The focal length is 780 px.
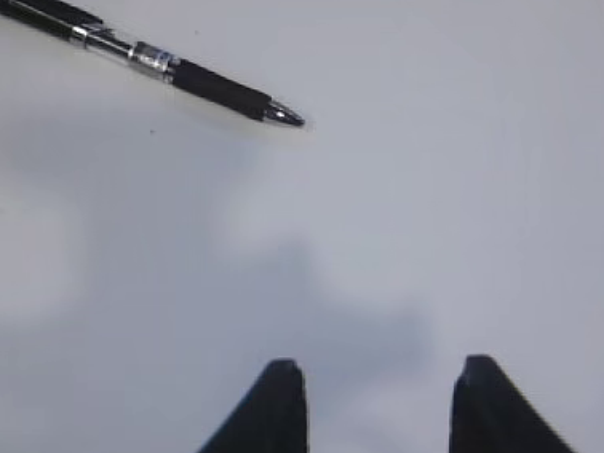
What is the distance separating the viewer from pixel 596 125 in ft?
1.095

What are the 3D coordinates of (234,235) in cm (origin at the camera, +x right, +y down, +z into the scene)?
(-2.6, 0.3, 31.2)

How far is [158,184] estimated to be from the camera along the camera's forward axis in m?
0.315

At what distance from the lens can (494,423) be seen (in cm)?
9.3

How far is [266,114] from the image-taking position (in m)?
0.317

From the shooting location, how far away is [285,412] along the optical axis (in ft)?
0.324

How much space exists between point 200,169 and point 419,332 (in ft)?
0.356

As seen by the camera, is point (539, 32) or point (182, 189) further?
point (539, 32)

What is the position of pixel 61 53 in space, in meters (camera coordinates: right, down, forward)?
(-0.095, -0.069, 0.325)

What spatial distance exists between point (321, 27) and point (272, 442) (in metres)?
0.268

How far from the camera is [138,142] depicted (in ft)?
1.044

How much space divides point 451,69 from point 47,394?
8.10 inches

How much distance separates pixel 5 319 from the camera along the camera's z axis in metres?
0.300

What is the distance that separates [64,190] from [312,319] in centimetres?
10.7

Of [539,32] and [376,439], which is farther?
[539,32]

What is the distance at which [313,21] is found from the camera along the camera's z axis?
13.24 inches

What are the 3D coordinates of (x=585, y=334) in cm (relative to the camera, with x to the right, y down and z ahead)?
(11.6, 4.4, 31.2)

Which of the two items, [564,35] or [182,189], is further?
[564,35]

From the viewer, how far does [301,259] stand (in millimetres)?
311

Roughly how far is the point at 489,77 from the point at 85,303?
19.0 cm

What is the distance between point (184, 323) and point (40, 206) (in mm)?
70
